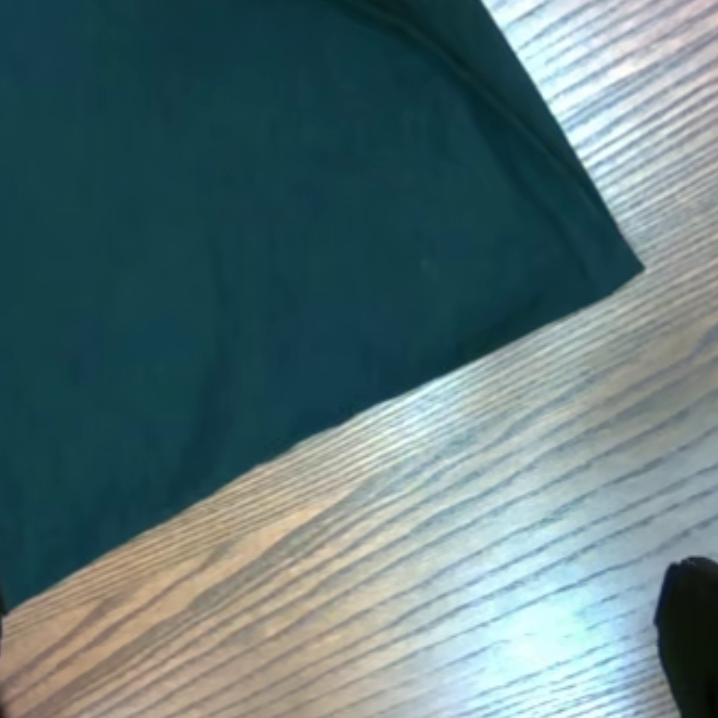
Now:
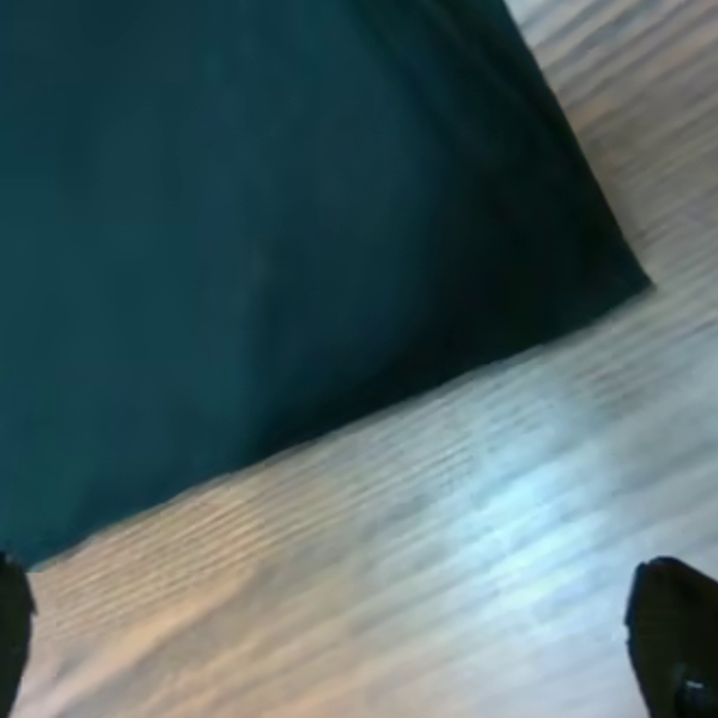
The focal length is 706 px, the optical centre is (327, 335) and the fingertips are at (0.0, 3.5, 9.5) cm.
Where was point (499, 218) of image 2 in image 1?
[548, 225]
